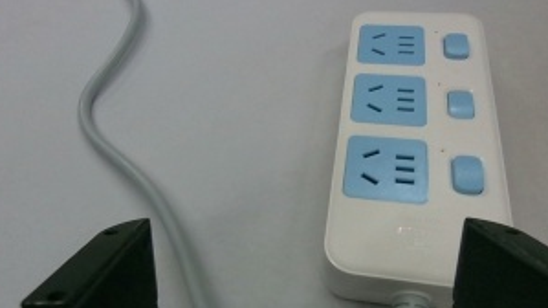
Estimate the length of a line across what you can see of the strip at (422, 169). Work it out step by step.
Actual span ≈ 7.3 cm
Edge pixels: (333, 158), (506, 181)
Span in the image = sqrt((506 - 333)^2 + (181 - 158)^2) = 175 px
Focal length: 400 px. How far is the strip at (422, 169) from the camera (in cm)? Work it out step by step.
Distance = focal length * actual span / span in the image = 400 * 7.3 / 175 = 16.7 cm
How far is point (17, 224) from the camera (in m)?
0.206
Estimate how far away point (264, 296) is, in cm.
17.6
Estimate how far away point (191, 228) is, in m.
0.198
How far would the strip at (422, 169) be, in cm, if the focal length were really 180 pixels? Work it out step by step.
Distance = focal length * actual span / span in the image = 180 * 7.3 / 175 = 7.5 cm
